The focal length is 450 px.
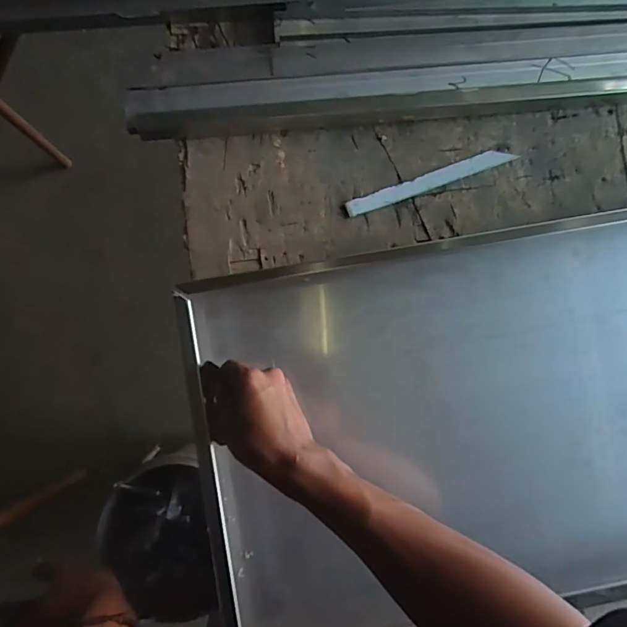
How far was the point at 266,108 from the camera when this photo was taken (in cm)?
53.6

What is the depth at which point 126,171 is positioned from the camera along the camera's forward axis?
140.7 centimetres

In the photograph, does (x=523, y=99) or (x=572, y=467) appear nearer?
(x=572, y=467)

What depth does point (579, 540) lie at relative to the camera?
503mm

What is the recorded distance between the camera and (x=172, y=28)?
553mm

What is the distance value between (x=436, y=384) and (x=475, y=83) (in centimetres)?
36.3

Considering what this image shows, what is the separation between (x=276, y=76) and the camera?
1.735 feet

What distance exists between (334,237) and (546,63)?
1.092 feet

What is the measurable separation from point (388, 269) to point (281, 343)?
0.15 meters

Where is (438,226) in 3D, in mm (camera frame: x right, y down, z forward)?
(150, -106, 547)

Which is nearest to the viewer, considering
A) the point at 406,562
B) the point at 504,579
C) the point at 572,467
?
the point at 504,579

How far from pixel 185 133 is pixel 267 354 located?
280 mm

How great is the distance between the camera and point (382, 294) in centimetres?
52.8

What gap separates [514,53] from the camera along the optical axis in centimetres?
54.0

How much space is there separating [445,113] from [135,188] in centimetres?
113.7

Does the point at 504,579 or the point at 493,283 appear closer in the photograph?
the point at 504,579

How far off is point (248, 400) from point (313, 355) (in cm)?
15.9

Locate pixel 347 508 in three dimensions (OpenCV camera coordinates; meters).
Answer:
(0.026, 0.150, 0.348)

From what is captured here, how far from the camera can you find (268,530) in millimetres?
508

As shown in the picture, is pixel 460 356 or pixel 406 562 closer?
pixel 406 562

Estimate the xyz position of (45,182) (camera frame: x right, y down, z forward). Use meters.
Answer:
(-0.817, -0.399, 1.381)

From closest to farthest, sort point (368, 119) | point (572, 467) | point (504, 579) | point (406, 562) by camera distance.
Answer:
1. point (504, 579)
2. point (406, 562)
3. point (572, 467)
4. point (368, 119)

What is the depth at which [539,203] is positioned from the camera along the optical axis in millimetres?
554
